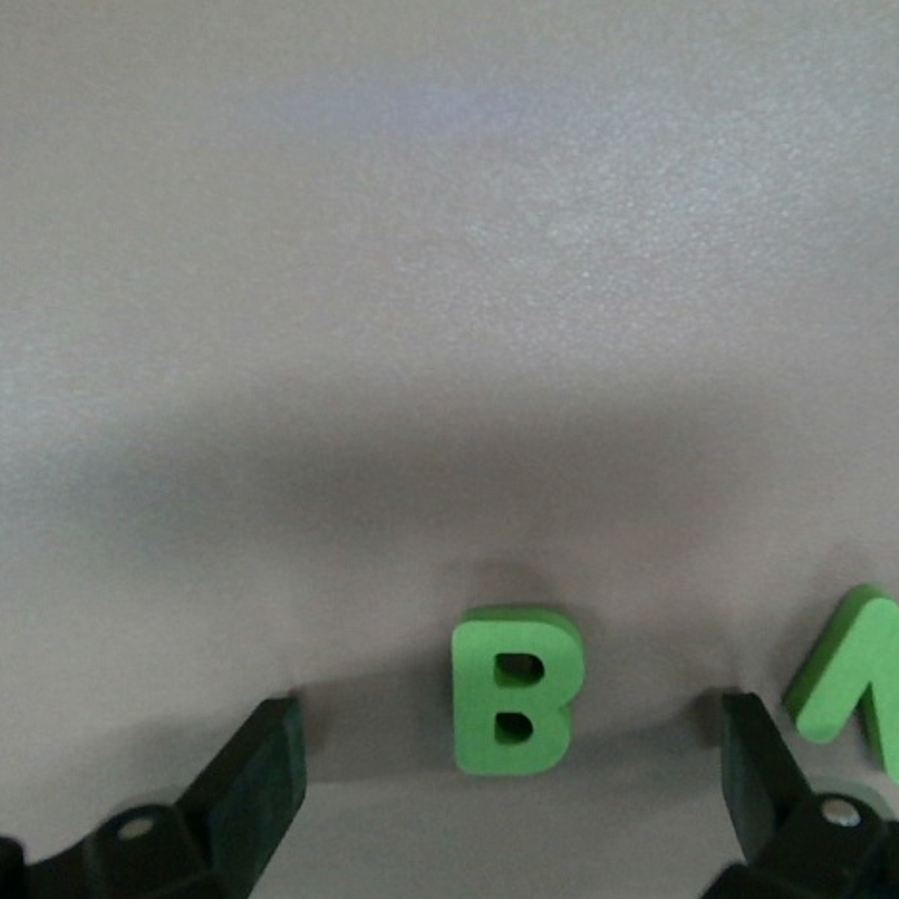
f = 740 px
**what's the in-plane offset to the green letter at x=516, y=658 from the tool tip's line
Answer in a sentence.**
Shift 0.2 centimetres right and 1.9 centimetres up.

